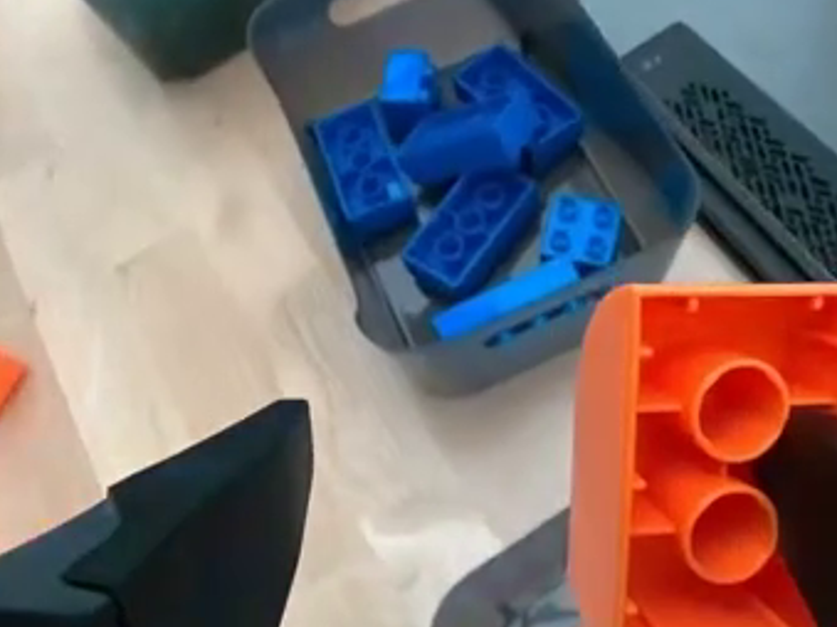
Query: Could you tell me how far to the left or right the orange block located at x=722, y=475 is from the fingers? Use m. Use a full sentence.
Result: I need to move sideways to line up with the orange block located at x=722, y=475, and the move is 0.022m right.
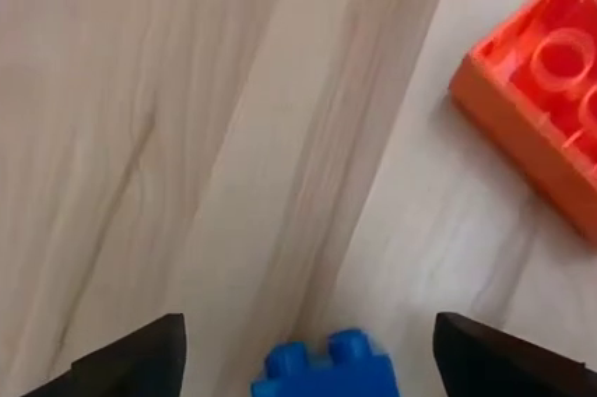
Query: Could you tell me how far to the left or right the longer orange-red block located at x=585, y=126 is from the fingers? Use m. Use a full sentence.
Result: I need to move sideways to line up with the longer orange-red block located at x=585, y=126, and the move is 0.063m right.
